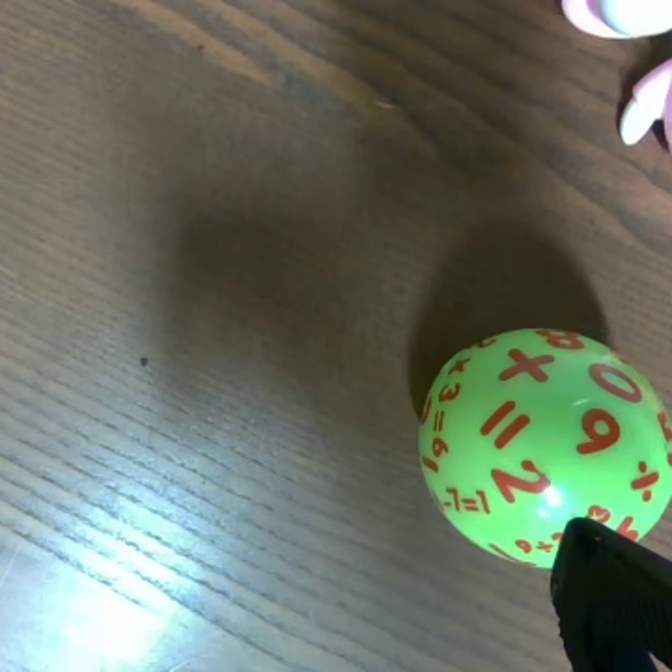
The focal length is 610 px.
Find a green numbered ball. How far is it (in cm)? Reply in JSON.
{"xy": [547, 450], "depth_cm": 14.4}
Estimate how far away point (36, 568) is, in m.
0.20
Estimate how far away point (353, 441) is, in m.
0.21
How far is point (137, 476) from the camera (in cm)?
20.6
